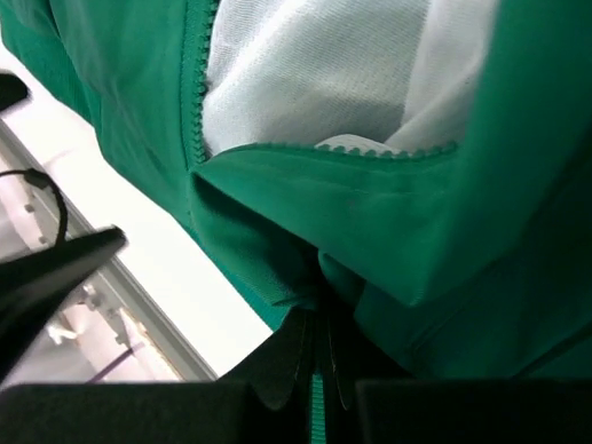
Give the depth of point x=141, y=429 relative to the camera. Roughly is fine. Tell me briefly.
About 3 cm from the camera.
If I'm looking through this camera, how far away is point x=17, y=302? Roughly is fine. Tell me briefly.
About 16 cm from the camera.
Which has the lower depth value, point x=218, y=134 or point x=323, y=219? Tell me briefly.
Going with point x=323, y=219.
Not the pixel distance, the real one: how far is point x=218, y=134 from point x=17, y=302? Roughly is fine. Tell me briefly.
About 9 cm apart.
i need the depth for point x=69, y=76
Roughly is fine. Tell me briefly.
It's 22 cm away.
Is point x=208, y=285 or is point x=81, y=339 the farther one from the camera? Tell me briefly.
point x=81, y=339
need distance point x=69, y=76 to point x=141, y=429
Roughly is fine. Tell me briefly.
roughly 23 cm
